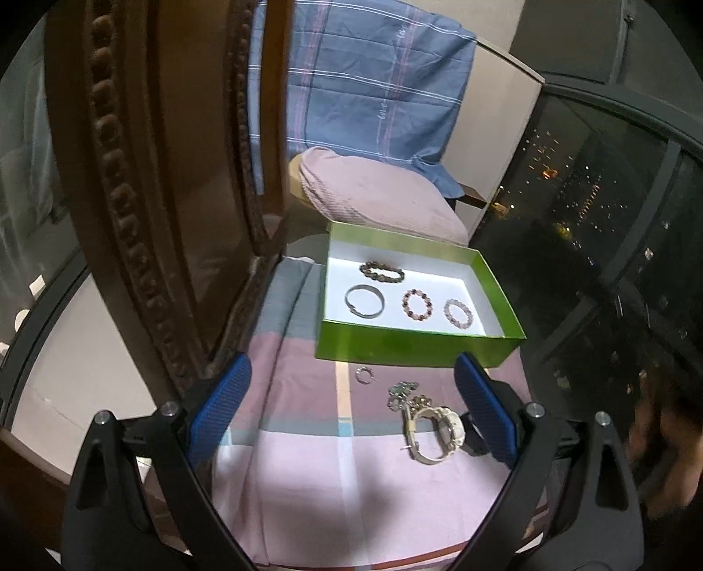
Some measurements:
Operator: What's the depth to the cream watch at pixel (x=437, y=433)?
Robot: About 26.4 cm from the camera.
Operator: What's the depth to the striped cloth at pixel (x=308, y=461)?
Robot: About 21.5 cm from the camera.
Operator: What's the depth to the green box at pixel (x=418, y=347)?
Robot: About 29.9 cm from the camera.
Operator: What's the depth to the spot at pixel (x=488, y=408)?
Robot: About 7.4 cm from the camera.
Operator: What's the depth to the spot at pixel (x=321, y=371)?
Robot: About 29.9 cm from the camera.
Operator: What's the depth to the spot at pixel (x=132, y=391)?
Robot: About 20.6 cm from the camera.
